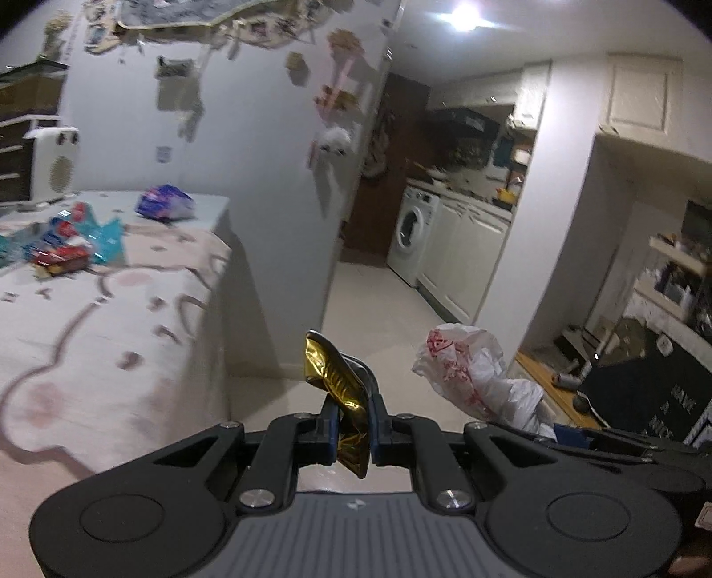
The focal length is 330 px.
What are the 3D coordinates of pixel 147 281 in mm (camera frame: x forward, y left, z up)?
(357, 260, 54)

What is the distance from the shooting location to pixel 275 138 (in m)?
0.947

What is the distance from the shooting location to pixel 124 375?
21.6 cm

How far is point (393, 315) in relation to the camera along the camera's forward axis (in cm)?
229.2

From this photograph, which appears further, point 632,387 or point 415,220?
point 415,220

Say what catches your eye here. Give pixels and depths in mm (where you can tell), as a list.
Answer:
- washing machine (412, 235): 2829 mm
- purple packet (165, 209): 592 mm
- pink patterned cover (89, 338): 238 mm
- crumpled gold foil wrapper (336, 383): 134 mm
- black board (654, 400)

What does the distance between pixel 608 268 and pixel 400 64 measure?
2432mm

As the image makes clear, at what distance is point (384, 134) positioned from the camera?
9.368 feet

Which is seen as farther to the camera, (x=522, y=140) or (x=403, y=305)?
(x=403, y=305)

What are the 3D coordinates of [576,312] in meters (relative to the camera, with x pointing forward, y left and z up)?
(1.583, -1.261, 0.070)

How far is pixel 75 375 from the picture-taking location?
194mm

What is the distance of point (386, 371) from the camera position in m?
1.674

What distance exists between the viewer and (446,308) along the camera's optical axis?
2.363m

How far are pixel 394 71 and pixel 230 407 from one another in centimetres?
321.0

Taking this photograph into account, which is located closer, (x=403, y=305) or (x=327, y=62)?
(x=327, y=62)

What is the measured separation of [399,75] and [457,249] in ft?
6.508

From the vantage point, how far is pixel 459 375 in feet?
0.587

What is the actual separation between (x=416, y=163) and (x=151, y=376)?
340.4 cm
